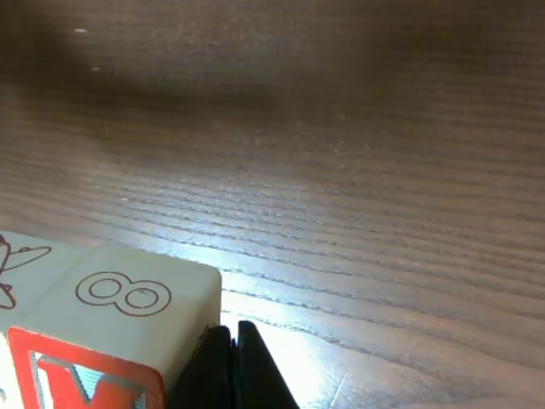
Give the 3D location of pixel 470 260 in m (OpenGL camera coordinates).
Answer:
(0.075, -0.021, -0.179)

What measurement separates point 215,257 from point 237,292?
0.02 metres

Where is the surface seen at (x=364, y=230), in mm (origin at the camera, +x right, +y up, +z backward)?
(36, -10, -181)

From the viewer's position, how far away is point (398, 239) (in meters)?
0.18

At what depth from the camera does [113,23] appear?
175 millimetres

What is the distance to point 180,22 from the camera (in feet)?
0.57

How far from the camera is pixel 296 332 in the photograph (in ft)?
0.62

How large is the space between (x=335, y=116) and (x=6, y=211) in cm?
15.4

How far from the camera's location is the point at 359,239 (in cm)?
18.1

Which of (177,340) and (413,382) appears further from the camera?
(413,382)

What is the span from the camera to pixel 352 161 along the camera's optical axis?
0.18 metres

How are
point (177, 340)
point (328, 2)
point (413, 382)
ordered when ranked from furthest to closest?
point (413, 382) > point (328, 2) > point (177, 340)

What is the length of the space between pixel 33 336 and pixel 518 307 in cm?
17.3

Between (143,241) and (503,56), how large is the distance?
157mm

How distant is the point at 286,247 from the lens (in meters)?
0.18

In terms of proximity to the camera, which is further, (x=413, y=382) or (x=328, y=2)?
(x=413, y=382)

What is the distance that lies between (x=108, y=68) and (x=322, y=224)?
110mm

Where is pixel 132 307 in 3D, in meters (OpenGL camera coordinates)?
(-0.027, -0.020, -0.083)

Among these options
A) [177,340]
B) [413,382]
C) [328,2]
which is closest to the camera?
[177,340]

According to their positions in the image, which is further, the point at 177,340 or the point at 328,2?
the point at 328,2

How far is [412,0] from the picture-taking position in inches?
6.48

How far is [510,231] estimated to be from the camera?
6.91 inches

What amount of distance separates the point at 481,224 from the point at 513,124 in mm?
38
